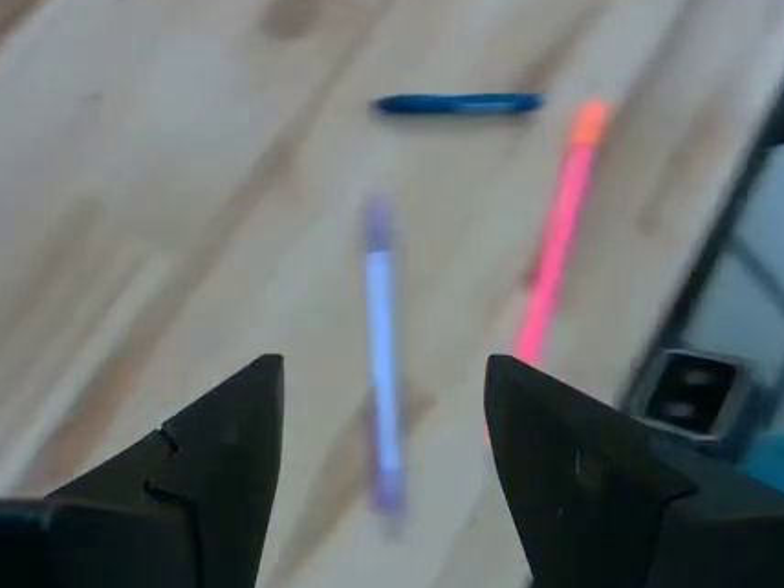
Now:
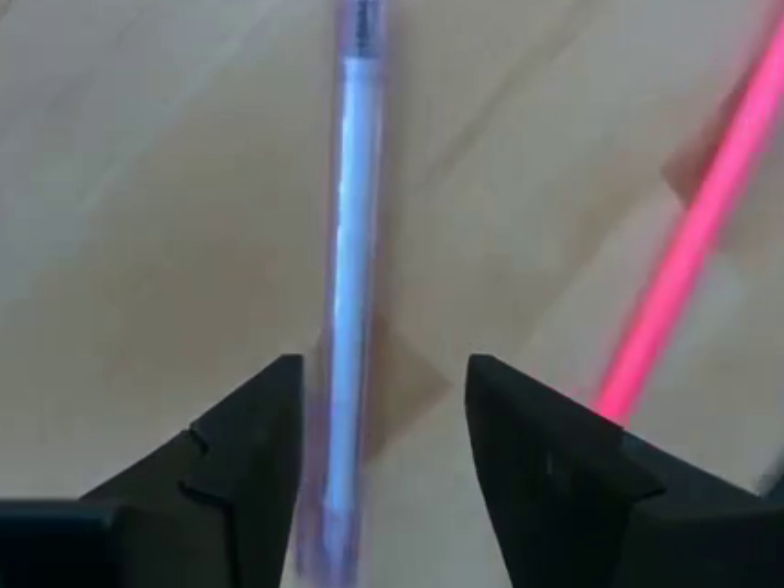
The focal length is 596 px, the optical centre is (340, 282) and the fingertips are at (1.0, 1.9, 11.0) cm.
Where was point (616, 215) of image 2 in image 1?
[499, 305]
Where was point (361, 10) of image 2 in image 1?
[376, 230]
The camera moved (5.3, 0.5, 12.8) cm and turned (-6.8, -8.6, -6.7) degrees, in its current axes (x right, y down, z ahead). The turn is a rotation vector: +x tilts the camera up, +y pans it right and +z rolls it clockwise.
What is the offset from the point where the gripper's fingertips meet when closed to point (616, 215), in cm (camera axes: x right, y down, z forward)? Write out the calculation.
In image 1: (499, 305)
Lens distortion: small
With the camera's turn undone = (499, 305) rotated by (6.8, 8.6, 6.7) degrees = (600, 258)
Shift in y = 258 − 215 = 43 px
Pixels from centre = 258 − 282 = -24 px
Depth = (focal length × move down − pixels from centre × move ahead) ÷ shift = (596 × 0.5 − (-24) × 12.8) ÷ 43 = (298 − (-307.2)) ÷ 43 = 605.2 ÷ 43 = 14.1 cm
Right of the camera = (x − centre x) × depth ÷ focal length = (616 − 340) × 14.1 ÷ 596 = 6.5 cm
Down from the camera = (y − centre y) × depth ÷ focal length = (215 − 282) × 14.1 ÷ 596 = -1.6 cm
From the fingertips = (right, down, depth) − fingertips = (6.5, -1.6, 14.1) − (1.0, 1.9, 11.0) = (5.5, -3.5, 3.1) cm
If I closed now, would that point be between the fingertips? no
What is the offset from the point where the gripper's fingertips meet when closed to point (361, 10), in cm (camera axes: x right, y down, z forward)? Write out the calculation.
In image 1: (376, 230)
Lens distortion: small
With the camera's turn undone = (376, 230) rotated by (6.8, 8.6, 6.7) degrees = (479, 166)
Shift in y = 166 − 10 = 156 px
Pixels from centre = 166 − 282 = -116 px
Depth = (focal length × move down − pixels from centre × move ahead) ÷ shift = (596 × 0.5 − (-116) × 12.8) ÷ 156 = (298 − (-1484.8)) ÷ 156 = 1782.8 ÷ 156 = 11.4 cm
Right of the camera = (x − centre x) × depth ÷ focal length = (361 − 340) × 11.4 ÷ 596 = 0.4 cm
Down from the camera = (y − centre y) × depth ÷ focal length = (10 − 282) × 11.4 ÷ 596 = -5.2 cm
From the fingertips = (right, down, depth) − fingertips = (0.4, -5.2, 11.4) − (1.0, 1.9, 11.0) = (-0.6, -7.1, 0.4) cm
If I closed now, would that point be between the fingertips? no
